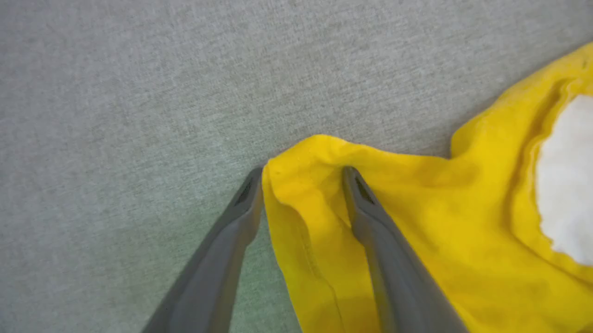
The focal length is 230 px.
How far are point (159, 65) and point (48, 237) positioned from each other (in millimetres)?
96

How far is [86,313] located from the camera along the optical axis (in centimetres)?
10.1

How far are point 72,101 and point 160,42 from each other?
48 millimetres

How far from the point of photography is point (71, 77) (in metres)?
0.095

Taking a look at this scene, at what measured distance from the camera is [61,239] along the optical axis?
0.099 m

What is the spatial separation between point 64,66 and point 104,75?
0.064ft

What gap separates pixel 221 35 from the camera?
3.72 inches

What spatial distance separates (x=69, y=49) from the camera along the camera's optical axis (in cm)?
9.4

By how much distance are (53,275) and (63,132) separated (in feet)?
0.226

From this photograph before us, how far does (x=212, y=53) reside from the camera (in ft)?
0.314

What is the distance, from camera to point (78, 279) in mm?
101

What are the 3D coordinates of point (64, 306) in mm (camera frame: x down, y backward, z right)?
(73, -102, -113)

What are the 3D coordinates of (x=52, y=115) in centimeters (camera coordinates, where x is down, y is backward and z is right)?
(-1.9, -9.5, -10.8)

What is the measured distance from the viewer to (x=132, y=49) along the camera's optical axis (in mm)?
95

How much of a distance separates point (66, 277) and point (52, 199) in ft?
0.127

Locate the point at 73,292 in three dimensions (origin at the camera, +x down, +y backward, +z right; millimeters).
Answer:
(65, -101, -107)

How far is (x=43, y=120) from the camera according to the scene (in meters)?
0.095
